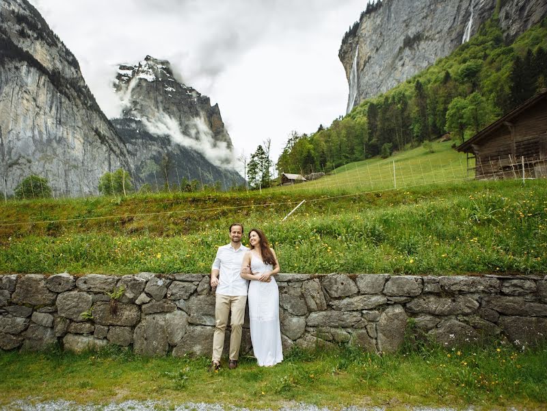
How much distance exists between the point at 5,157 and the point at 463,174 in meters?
99.8

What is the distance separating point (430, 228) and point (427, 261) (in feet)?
7.95

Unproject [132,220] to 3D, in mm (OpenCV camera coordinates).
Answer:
(-6012, 625, 12775)

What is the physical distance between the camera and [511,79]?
53.6 m

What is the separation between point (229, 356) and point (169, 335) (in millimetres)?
1275

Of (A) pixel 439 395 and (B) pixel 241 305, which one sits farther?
(B) pixel 241 305

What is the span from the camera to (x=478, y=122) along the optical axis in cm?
5094

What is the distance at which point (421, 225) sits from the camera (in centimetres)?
820

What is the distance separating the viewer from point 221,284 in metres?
5.33

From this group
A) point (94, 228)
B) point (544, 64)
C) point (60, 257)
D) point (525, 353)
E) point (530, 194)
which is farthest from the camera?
point (544, 64)

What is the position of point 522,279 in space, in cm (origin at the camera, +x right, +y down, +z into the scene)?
(428, 128, 541)

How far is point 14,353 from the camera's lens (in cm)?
572

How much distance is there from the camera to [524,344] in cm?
514

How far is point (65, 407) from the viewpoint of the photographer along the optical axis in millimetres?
3957

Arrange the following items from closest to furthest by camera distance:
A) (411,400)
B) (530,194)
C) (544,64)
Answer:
(411,400) → (530,194) → (544,64)

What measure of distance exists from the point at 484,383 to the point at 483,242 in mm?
3437

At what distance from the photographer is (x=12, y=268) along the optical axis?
6633mm

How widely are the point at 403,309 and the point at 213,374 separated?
11.2 feet

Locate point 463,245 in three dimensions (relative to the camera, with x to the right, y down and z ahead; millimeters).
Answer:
(4013, 848, 6620)

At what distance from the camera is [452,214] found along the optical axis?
888 cm

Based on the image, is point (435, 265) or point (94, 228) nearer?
point (435, 265)

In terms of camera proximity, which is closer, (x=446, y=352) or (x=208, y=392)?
(x=208, y=392)

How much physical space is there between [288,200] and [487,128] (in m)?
18.6
